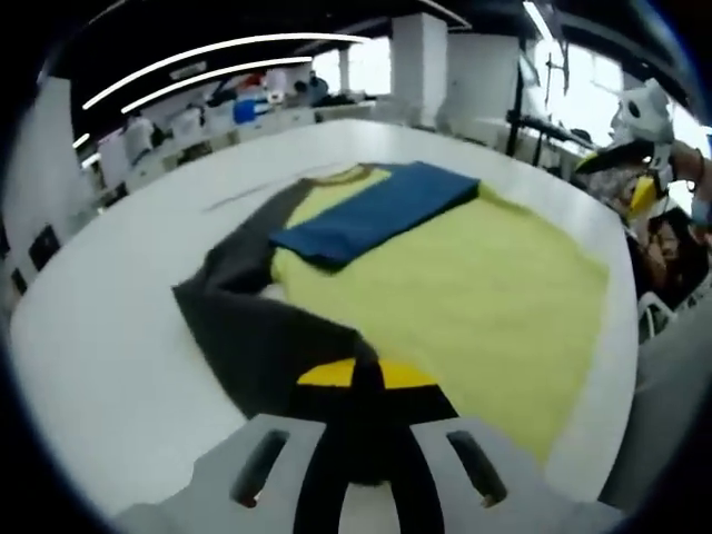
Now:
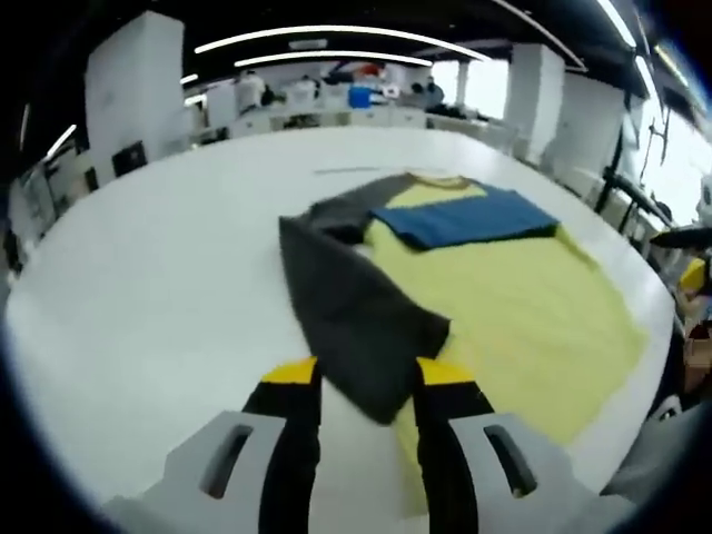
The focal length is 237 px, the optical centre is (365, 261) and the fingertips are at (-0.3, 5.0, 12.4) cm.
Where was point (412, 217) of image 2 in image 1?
[318, 231]
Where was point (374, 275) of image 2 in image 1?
[291, 319]
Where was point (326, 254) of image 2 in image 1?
[231, 313]
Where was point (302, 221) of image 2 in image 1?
[197, 283]
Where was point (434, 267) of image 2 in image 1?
[358, 281]
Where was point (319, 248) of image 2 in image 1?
[222, 310]
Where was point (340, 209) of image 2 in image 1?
[237, 249]
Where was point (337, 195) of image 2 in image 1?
[233, 230]
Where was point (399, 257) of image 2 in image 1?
[317, 284]
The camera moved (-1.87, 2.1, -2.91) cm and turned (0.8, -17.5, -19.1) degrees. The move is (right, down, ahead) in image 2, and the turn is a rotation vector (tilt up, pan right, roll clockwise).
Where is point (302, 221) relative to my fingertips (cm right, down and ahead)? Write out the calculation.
Match in image 1: (197, 283)
Lens distortion: too large to triangulate
Estimated depth ≈ 22.9 cm
Right of the camera ≈ -6.3 cm
Down from the camera ≈ -3.9 cm
From the fingertips = (right, down, depth) - fingertips = (-6.3, -3.9, 22.9) - (-0.3, 5.0, 12.4) = (-6.0, -8.9, 10.5) cm
Would closing now pinch that exact spot? no
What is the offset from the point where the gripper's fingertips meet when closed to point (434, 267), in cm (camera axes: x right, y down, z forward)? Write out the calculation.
Match in image 1: (358, 281)
Lens distortion: small
With the camera's turn undone = (358, 281) rotated by (-0.8, 17.5, 19.1) degrees = (424, 294)
Shift in y = 294 - 267 = 27 px
Pixels from centre = 294 - 261 = 33 px
Depth = (focal length × move down - pixels from centre × move ahead) / shift = (237 × 2.1 - 33 × (-2.91)) / 27 = (497.7 - (-96.03)) / 27 = 593.73 / 27 = 22.0 cm
Right of the camera ≈ 6.6 cm
Down from the camera ≈ 0.6 cm
From the fingertips = (right, down, depth) - fingertips = (6.6, 0.6, 22.0) - (-0.3, 5.0, 12.4) = (6.9, -4.4, 9.6) cm
Would closing now pinch that exact spot? no
